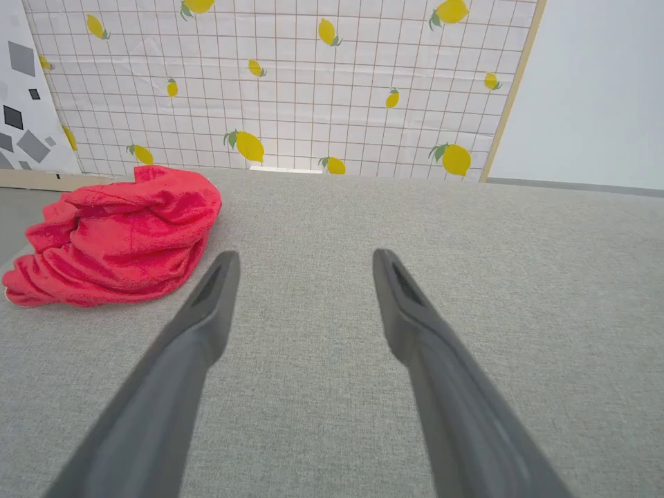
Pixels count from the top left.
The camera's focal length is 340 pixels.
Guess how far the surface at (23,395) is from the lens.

20.4 cm.

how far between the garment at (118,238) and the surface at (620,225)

53.6 cm.

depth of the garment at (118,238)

25.4 cm.

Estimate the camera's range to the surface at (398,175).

101.8 cm.

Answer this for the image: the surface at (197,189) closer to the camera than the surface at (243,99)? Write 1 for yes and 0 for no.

1

